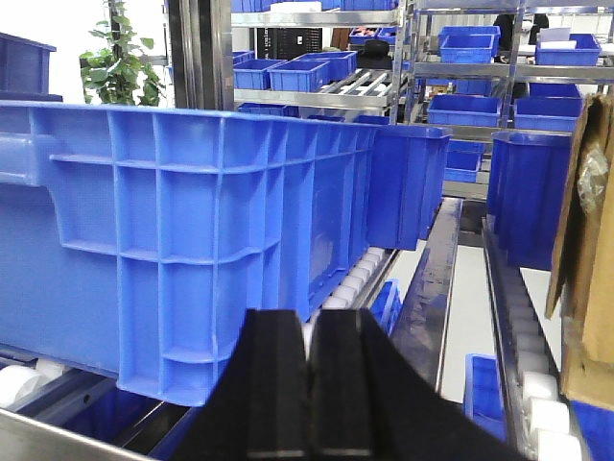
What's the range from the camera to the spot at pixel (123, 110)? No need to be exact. 25 centimeters
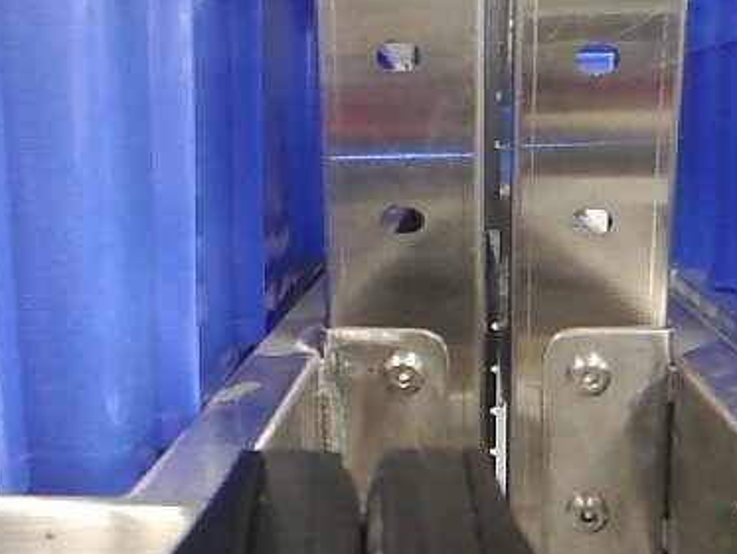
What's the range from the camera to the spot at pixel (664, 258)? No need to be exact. 31 centimeters
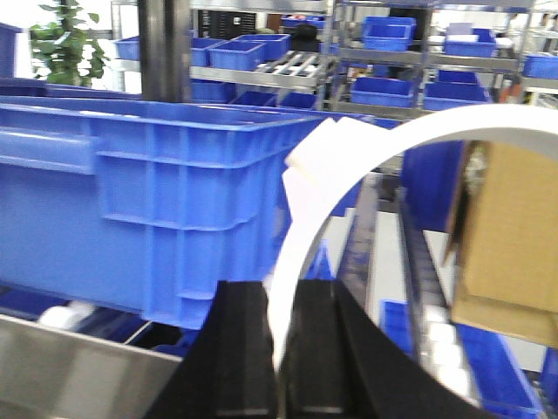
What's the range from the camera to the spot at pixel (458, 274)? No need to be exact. 41 centimeters
